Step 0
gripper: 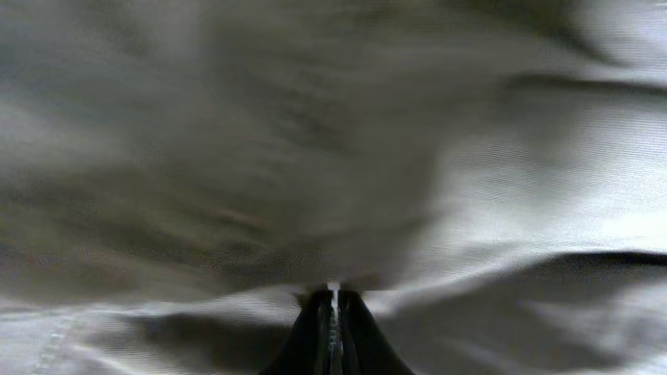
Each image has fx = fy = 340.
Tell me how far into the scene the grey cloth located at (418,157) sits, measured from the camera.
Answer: approx. 3.6 inches
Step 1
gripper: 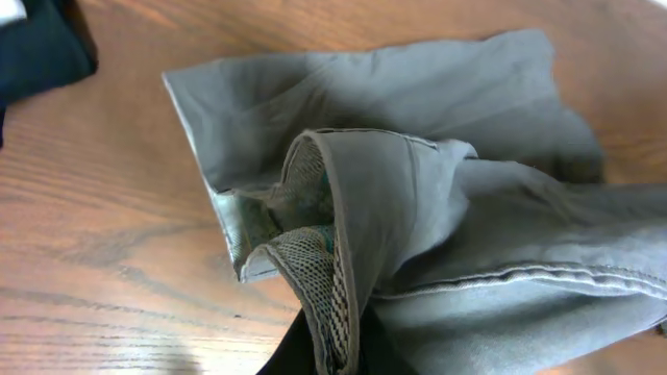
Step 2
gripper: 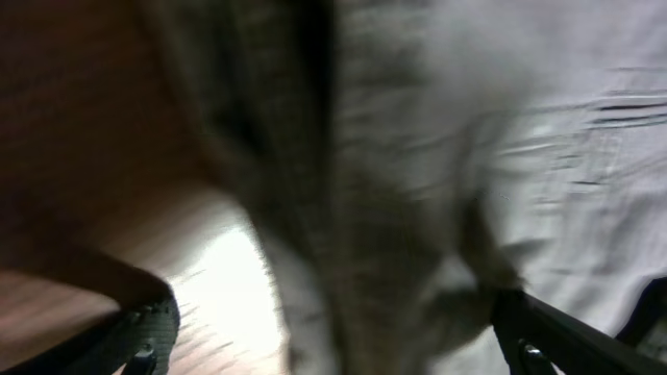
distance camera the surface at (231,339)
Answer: approx. 4.3 inches
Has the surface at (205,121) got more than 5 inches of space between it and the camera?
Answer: no
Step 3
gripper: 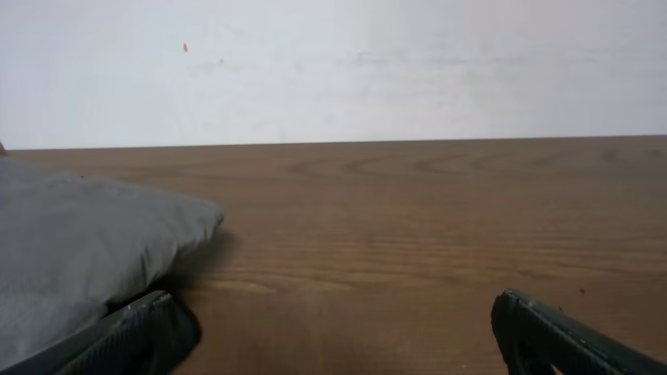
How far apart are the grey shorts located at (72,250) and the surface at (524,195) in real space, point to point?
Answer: approx. 19.3 inches
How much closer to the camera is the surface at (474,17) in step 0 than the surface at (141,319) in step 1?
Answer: 7.9 inches
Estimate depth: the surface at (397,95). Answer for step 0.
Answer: approx. 3.3 inches
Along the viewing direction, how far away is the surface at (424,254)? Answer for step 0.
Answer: approx. 4.1 inches
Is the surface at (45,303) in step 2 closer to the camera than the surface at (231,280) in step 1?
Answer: yes
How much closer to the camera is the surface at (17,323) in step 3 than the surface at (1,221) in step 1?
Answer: 4.1 inches
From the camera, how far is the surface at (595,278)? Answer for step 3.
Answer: approx. 13.0 inches
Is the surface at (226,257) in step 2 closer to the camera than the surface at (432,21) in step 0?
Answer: no
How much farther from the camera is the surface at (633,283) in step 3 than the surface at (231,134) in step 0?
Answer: 9.6 inches
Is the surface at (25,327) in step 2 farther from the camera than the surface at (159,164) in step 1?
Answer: no
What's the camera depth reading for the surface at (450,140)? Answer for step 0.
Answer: approx. 3.5 inches
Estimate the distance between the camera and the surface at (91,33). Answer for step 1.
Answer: approx. 11.7 inches
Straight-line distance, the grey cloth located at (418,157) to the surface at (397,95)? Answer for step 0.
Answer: approx. 0.7 inches
